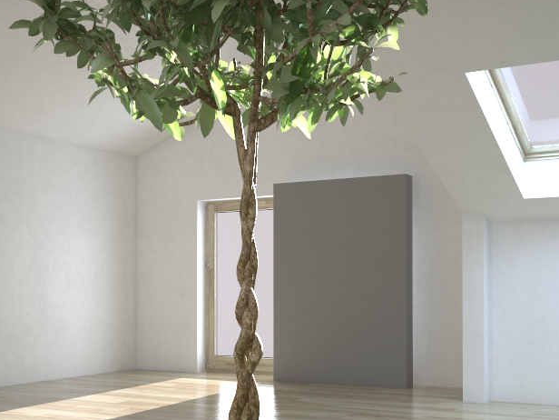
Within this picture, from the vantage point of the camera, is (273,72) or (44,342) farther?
(44,342)

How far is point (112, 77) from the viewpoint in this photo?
156 cm

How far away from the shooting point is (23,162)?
9.03 metres

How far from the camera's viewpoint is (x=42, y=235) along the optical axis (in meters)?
9.19

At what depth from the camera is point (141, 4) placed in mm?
1383

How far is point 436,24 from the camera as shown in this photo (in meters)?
5.13

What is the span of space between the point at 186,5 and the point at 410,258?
24.1ft

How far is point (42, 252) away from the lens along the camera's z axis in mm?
9171

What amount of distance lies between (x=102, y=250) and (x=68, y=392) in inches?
94.7

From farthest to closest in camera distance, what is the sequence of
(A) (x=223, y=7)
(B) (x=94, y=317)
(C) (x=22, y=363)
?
(B) (x=94, y=317), (C) (x=22, y=363), (A) (x=223, y=7)

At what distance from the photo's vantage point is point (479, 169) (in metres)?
6.64

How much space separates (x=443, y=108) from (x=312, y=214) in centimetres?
324

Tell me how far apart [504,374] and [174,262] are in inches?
182

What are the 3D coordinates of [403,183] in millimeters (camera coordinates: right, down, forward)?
(1300, -277, 8483)

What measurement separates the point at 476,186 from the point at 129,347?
17.7 ft

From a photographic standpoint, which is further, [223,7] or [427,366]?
[427,366]

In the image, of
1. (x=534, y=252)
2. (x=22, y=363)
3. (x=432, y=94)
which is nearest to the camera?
(x=432, y=94)

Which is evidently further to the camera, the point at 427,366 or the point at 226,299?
the point at 226,299

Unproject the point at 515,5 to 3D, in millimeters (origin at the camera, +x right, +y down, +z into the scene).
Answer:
(1395, -1196, 4852)

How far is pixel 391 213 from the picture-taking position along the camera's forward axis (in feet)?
28.0

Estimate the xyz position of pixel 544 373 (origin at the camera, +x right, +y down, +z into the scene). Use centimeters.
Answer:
(237, 146, 709)

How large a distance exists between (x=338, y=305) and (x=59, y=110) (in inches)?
145

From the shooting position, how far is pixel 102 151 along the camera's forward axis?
10.2 metres
